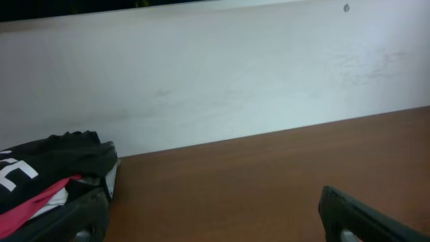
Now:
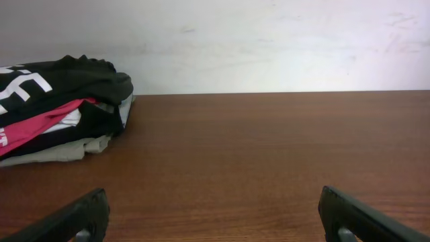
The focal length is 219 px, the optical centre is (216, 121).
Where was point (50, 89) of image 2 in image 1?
[36, 174]
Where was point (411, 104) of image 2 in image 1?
[376, 129]
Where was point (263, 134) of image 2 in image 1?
[245, 182]
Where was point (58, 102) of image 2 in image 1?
[44, 185]
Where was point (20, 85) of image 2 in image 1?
[6, 176]
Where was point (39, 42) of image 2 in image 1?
[23, 121]
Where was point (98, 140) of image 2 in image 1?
hidden
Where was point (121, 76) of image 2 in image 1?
[105, 148]
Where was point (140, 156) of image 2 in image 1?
[129, 226]
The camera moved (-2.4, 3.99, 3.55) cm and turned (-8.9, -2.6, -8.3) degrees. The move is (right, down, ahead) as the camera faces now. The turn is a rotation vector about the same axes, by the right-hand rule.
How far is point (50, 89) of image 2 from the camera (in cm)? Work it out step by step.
Match in image 1: (36, 174)
Lens distortion: small
With the camera's turn undone = (36, 174) rotated by (8.9, 2.6, 8.3) degrees = (52, 114)
Disparity in y = 114 - 89 = 25 px
Pixels from centre = 114 - 121 = -7 px
Depth = (focal length * move down - pixels from centre * move ahead) / disparity = (219 * 3.99 - (-7) * 3.55) / 25 = (873.81 - (-24.85)) / 25 = 898.66 / 25 = 35.9 cm
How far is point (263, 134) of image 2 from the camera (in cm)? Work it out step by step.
Match in image 1: (245, 182)
Lens distortion: small
With the camera's turn undone = (245, 182) rotated by (8.9, 2.6, 8.3) degrees = (248, 151)
Disparity in y = 151 - 134 = 17 px
Pixels from centre = 151 - 121 = 30 px
Depth = (focal length * move down - pixels from centre * move ahead) / disparity = (219 * 3.99 - 30 * 3.55) / 17 = (873.81 - 106.5) / 17 = 767.31 / 17 = 45.1 cm
